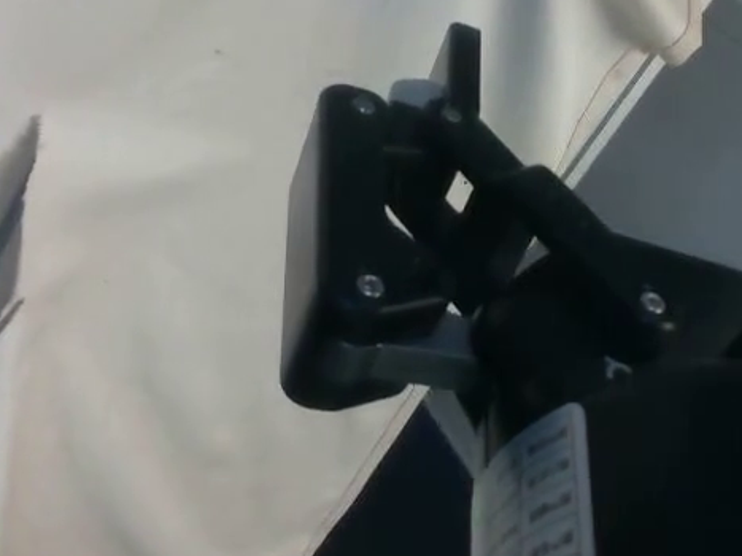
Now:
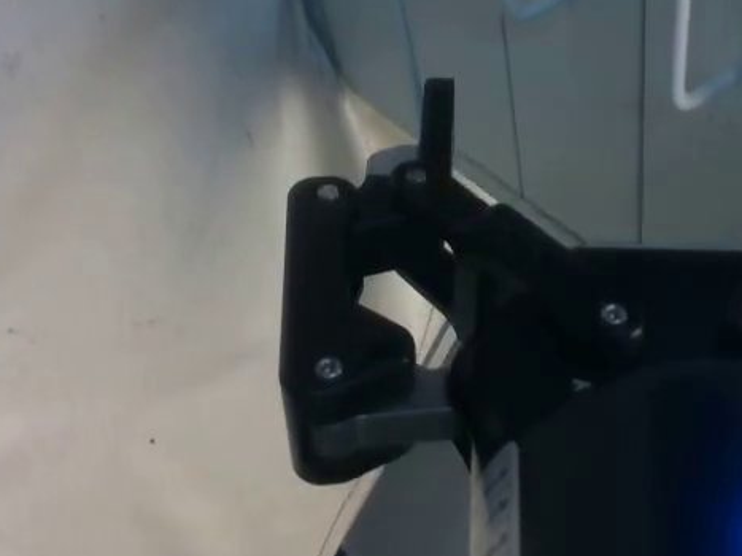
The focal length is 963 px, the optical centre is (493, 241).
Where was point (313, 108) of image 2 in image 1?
out of view
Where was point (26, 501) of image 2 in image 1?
[204, 226]
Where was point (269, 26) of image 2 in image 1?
out of view
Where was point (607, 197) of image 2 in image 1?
out of view
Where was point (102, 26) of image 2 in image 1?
out of view
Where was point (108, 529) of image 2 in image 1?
[267, 274]
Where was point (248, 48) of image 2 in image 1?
out of view
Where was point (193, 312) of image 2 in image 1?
[371, 71]
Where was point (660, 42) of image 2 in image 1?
out of view
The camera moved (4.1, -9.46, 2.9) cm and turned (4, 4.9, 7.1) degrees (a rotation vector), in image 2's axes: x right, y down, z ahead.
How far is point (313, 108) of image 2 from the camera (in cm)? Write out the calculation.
Match in image 1: out of view, so can't triangulate
Estimated depth ~ 55.6 cm
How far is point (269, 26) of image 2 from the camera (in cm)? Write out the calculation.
Match in image 1: out of view, so can't triangulate
Estimated depth ~ 51.4 cm
